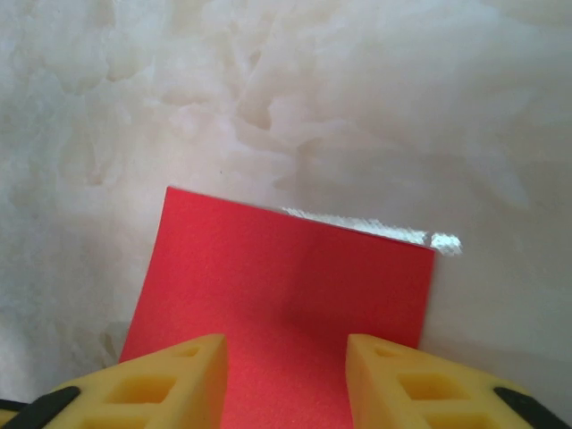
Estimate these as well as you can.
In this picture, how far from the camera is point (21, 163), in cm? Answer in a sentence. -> The depth of point (21, 163) is 18.4 cm.
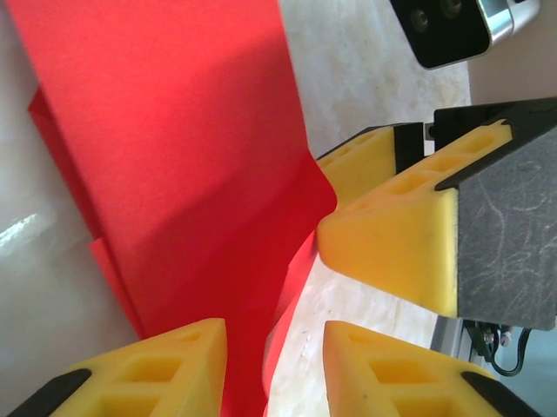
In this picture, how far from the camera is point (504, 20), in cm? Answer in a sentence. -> The depth of point (504, 20) is 10.7 cm.
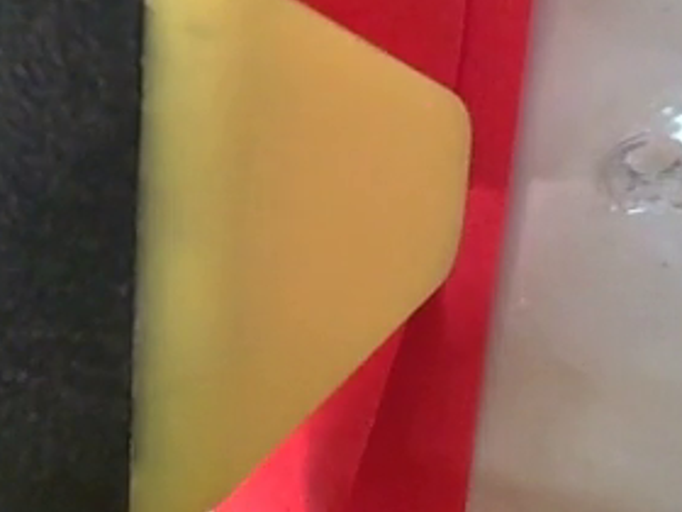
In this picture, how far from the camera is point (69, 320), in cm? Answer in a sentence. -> The depth of point (69, 320) is 4.8 cm.
